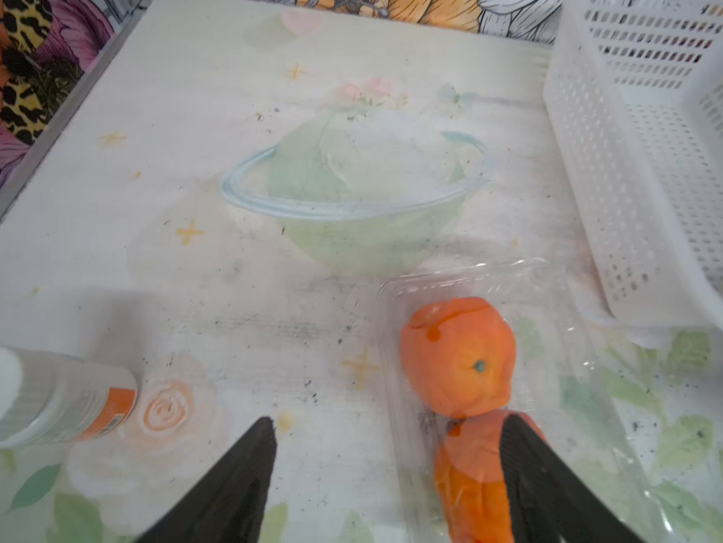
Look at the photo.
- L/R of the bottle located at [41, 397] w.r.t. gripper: Left.
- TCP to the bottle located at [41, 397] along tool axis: 34 mm.
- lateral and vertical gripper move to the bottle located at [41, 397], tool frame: Left: 158 mm and down: 24 mm.
